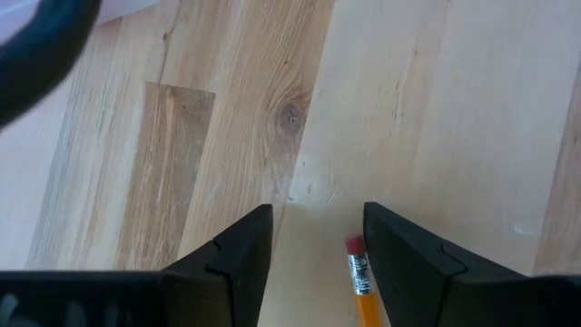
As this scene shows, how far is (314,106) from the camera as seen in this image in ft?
0.395

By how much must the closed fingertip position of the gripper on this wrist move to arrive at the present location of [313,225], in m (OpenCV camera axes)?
(-0.002, 0.004, 0.007)

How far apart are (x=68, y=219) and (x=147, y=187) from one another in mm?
50

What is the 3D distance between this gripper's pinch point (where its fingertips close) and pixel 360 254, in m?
0.021

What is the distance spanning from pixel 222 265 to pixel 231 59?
99 mm

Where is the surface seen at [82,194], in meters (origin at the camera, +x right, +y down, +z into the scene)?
(-0.107, 0.014, 0.148)

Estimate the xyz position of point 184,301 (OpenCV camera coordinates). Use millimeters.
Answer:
(-15, 18, 40)

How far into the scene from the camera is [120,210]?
141 mm

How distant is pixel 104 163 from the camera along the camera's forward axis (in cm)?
14.6

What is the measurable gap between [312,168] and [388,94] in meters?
0.041

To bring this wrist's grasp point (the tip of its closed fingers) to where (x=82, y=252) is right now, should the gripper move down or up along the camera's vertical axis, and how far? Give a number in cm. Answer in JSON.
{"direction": "down", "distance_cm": 2.4}

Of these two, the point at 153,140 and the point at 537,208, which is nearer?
the point at 537,208

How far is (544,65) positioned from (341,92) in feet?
0.228

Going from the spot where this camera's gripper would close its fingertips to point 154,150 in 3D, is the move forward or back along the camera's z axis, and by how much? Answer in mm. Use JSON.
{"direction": "forward", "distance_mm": 29}

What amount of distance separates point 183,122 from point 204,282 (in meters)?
0.104

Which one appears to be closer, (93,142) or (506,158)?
(506,158)

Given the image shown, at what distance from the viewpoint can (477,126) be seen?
0.104m

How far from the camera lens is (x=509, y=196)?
10.0 cm

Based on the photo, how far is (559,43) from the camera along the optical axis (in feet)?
0.327

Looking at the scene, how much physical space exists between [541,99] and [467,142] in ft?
0.089

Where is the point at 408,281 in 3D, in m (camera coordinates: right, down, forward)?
(0.029, 0.028, 0.073)

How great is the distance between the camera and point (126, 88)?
0.479 ft

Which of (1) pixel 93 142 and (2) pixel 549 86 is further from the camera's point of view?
(1) pixel 93 142

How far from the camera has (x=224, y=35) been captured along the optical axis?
0.134 meters

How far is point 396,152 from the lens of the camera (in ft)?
0.363
